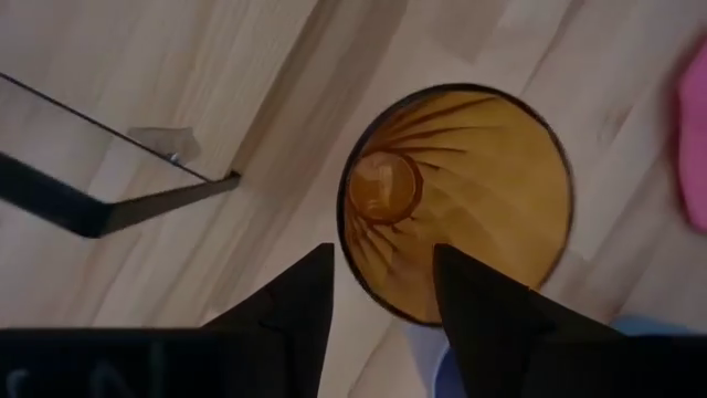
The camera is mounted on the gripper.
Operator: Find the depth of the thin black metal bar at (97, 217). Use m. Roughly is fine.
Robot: 0.10 m
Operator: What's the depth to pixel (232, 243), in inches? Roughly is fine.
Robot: 11 in
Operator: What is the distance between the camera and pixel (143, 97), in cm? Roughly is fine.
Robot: 22 cm
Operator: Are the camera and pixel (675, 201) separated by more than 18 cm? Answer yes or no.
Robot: Yes
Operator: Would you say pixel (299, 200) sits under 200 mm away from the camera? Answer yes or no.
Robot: No
